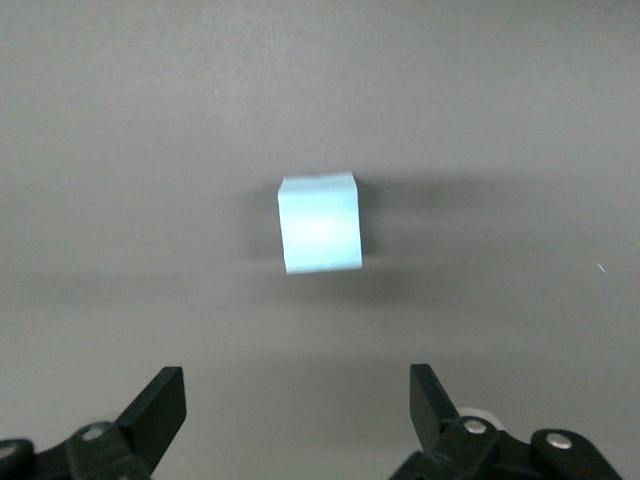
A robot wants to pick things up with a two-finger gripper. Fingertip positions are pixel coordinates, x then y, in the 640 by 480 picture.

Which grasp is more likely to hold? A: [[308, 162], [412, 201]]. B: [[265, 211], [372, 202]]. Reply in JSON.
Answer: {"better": "B", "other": "slips"}

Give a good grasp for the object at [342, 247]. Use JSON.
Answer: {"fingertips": [[271, 224], [370, 217]]}

